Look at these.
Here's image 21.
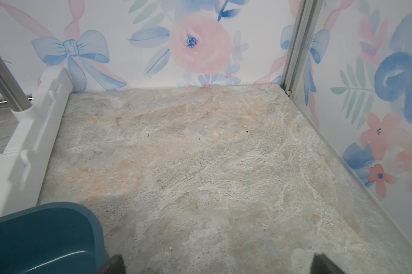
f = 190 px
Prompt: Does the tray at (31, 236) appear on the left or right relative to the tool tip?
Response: Confirmed: left.

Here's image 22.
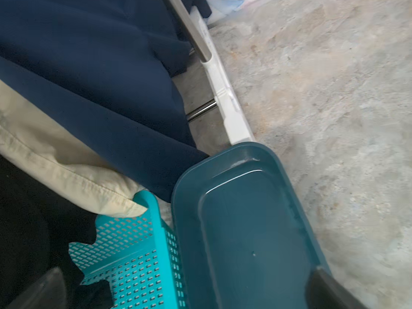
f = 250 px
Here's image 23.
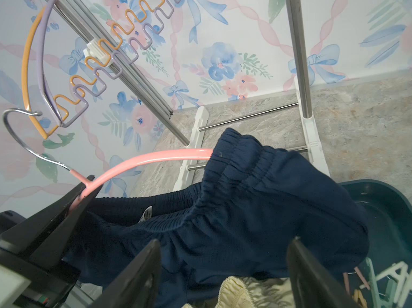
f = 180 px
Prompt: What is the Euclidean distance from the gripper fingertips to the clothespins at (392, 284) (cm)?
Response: 35.9 centimeters from the fingertips.

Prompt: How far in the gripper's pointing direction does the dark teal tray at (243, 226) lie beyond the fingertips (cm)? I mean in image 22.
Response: Around 21.1 centimeters forward.

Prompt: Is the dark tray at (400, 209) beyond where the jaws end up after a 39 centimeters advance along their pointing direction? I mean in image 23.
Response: no

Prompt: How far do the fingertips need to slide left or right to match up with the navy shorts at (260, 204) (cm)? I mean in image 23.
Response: I'd say 3.0 centimeters to the right.

